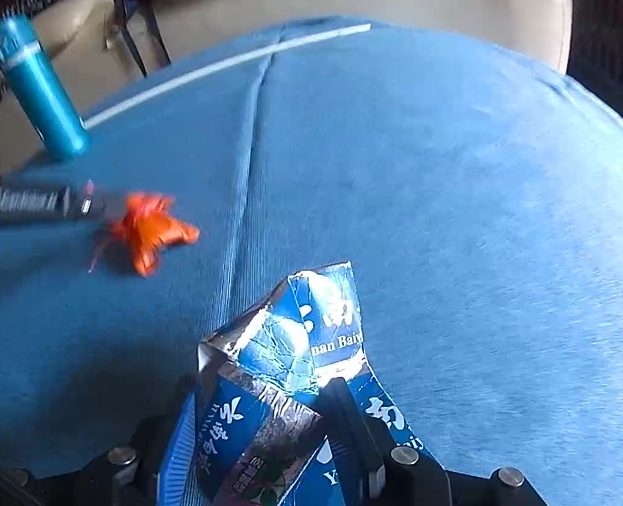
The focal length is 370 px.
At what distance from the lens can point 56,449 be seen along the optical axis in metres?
0.151

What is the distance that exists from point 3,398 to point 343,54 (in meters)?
0.572

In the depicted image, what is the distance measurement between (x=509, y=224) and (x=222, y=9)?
0.693 m

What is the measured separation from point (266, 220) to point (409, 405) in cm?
15.5

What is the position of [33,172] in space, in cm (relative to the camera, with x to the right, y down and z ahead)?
(-40.4, -13.2, 42.5)

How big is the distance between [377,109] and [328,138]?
7.3 cm

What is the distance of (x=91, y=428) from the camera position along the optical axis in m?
0.160

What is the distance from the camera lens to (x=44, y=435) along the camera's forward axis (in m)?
0.157

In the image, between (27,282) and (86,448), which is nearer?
(86,448)

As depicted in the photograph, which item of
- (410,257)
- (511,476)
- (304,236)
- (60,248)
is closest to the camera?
(511,476)

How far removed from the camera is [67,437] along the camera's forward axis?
0.514 feet

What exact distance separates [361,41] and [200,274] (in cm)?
49.5

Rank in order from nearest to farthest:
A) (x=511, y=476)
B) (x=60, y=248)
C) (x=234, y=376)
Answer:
(x=511, y=476)
(x=234, y=376)
(x=60, y=248)

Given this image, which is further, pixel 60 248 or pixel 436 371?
pixel 60 248

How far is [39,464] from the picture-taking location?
0.470ft

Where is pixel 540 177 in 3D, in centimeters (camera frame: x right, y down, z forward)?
(18.5, -6.3, 25.1)

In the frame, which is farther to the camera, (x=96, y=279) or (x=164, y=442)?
(x=96, y=279)

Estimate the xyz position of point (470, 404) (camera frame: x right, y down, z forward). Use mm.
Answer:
(76, 67, 150)

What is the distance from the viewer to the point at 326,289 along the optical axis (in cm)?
12.0

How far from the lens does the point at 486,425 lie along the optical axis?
142 millimetres

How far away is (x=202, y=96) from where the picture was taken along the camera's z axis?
1.493 ft

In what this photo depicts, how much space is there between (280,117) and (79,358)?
0.292 meters

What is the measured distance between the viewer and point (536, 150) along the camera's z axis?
0.276 metres
